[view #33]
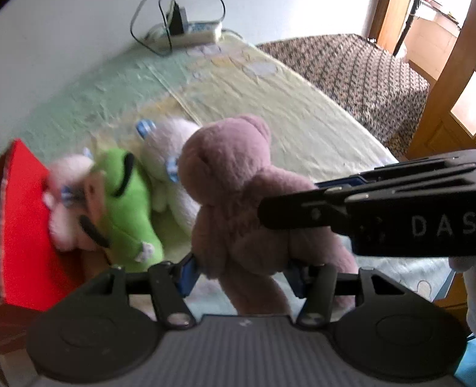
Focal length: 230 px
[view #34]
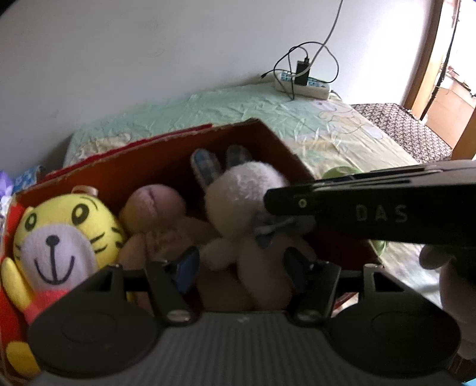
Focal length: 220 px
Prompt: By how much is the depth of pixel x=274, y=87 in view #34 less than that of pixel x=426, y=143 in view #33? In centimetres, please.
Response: 38.3 cm.

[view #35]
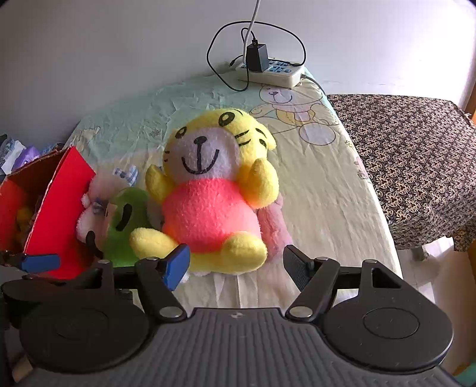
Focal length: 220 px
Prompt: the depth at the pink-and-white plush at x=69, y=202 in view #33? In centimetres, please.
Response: About 19.2 cm.

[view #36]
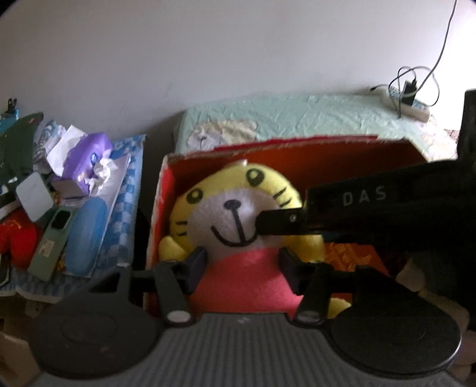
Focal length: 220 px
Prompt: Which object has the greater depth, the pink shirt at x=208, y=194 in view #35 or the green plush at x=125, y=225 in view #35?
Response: The green plush.

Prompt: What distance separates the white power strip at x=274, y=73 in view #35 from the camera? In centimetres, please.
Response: About 44.8 cm.

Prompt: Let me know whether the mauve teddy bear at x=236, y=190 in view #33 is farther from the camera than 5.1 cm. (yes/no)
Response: Yes.

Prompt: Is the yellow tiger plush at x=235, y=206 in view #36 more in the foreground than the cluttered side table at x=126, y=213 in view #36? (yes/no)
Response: Yes.

